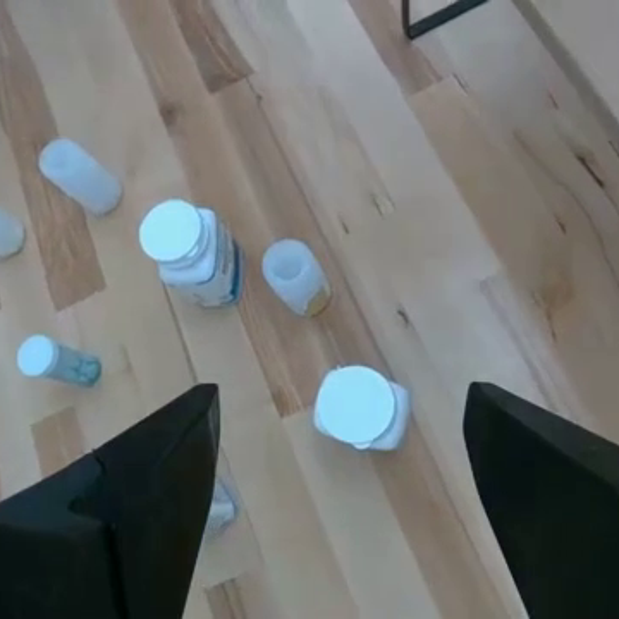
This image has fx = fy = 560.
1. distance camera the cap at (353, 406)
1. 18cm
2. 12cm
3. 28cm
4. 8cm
3
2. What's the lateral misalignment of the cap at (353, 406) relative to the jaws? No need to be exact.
right 2cm
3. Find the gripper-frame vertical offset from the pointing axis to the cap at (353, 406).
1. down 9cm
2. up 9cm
1
